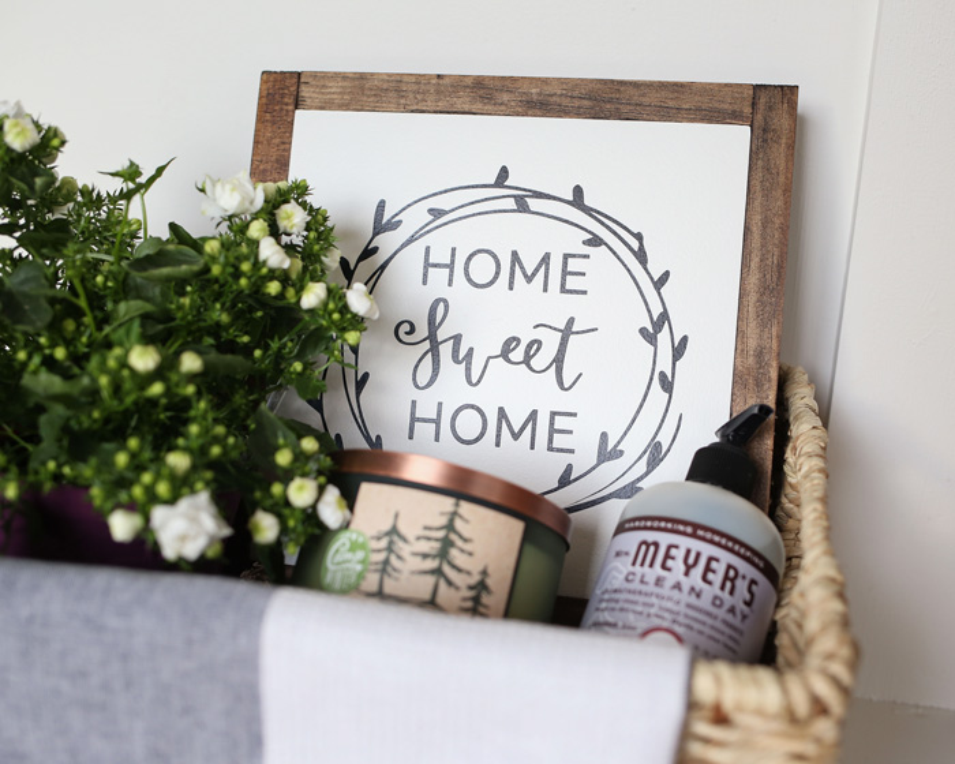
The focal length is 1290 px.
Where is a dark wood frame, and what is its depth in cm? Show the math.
Position in the image: (595, 105)
Edge pixels: (263, 72), (787, 240)
Apparent span = √((787 − 263)² + (240 − 72)²) = 550 px
Actual span ≈ 26.7 cm
Distance = focal length × actual span / apparent span = 1290 × 26.7 / 550 = 62.6 cm
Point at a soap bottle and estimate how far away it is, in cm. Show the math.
Position in the image: (696, 557)
Edge pixels: (660, 639), (759, 407)
Apparent span = √((759 − 660)² + (639 − 407)²) = 252 px
Actual span ≈ 9.8 cm
Distance = focal length × actual span / apparent span = 1290 × 9.8 / 252 = 50.2 cm
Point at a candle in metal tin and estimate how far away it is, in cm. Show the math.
Position in the image: (449, 535)
Edge pixels: (332, 478), (558, 570)
Apparent span = √((558 − 332)² + (570 − 478)²) = 244 px
Actual span ≈ 9.6 cm
Distance = focal length × actual span / apparent span = 1290 × 9.6 / 244 = 50.8 cm
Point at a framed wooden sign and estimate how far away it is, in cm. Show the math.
Position in the image: (547, 269)
Edge pixels: (257, 142), (776, 371)
Apparent span = √((776 − 257)² + (371 − 142)²) = 567 px
Actual span ≈ 27.5 cm
Distance = focal length × actual span / apparent span = 1290 × 27.5 / 567 = 62.6 cm
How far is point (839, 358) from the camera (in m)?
0.63
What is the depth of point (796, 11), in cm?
64.9
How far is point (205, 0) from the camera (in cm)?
71.0
